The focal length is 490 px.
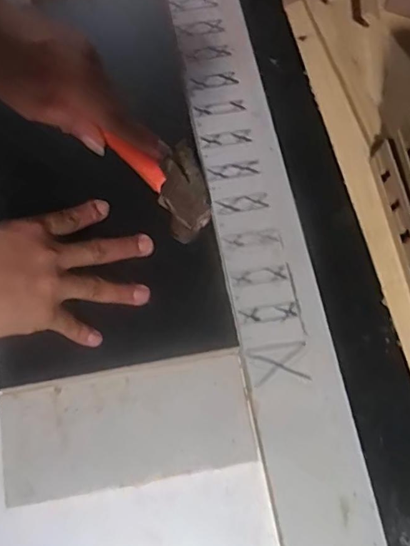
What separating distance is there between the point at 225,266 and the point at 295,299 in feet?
0.199

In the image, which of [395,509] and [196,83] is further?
[196,83]

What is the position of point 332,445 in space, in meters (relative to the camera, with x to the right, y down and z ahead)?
(0.094, 0.128, 0.372)

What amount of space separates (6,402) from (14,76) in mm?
238

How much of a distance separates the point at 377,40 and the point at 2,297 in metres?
0.474

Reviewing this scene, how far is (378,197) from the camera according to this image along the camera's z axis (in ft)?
1.570

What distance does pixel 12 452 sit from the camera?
1.188 ft

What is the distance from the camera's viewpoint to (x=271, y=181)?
1.389 feet

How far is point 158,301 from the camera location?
0.387 meters

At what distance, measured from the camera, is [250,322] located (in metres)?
0.383

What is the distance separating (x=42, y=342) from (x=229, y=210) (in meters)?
0.183

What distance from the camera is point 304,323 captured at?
38.7 centimetres

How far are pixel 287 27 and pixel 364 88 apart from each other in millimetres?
107

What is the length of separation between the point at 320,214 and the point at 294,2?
266mm

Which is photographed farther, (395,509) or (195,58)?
(195,58)

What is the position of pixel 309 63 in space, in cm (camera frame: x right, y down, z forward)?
(11.1, -22.6, 52.7)

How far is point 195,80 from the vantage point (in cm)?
44.6

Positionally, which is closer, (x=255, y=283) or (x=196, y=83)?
(x=255, y=283)

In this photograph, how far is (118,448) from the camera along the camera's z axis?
371mm

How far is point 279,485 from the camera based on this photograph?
0.370 m

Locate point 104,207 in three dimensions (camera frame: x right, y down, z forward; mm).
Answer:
(-83, -54, 397)
